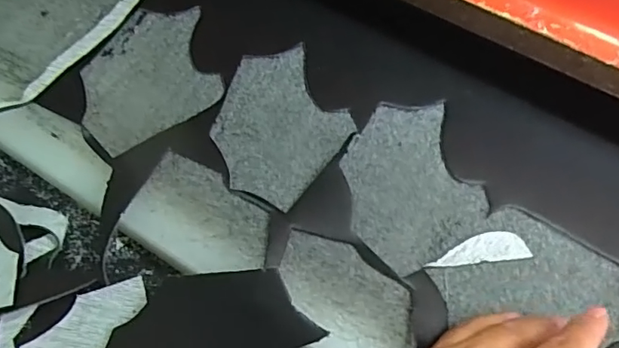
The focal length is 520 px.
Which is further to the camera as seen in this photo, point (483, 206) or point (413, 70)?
point (413, 70)

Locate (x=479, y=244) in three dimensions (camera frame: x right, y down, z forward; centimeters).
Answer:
(11.1, 4.6, 34.8)

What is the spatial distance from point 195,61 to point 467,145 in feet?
0.699

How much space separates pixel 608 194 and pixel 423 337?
176 mm

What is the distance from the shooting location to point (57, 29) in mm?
402

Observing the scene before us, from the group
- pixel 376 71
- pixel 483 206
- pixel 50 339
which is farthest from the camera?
pixel 376 71

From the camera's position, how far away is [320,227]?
347 mm

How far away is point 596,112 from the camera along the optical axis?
1.295 ft

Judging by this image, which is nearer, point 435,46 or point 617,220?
point 617,220

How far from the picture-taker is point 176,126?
14.66 inches

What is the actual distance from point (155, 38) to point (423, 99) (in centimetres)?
21.4

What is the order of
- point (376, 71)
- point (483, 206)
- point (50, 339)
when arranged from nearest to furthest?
point (50, 339) < point (483, 206) < point (376, 71)

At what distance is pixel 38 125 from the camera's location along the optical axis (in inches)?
14.27

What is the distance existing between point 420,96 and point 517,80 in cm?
7.5

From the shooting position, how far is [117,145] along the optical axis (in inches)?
14.22

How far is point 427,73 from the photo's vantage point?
0.411 metres

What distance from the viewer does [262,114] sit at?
1.263ft

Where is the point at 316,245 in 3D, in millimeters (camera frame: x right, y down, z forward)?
(4, 46, 342)

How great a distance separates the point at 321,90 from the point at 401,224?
0.119 metres

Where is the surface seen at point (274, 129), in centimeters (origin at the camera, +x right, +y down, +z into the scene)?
(-2.5, -3.3, 38.1)

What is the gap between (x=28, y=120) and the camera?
36.3 cm

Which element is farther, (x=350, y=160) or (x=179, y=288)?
(x=350, y=160)

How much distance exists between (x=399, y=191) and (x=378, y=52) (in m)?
0.121
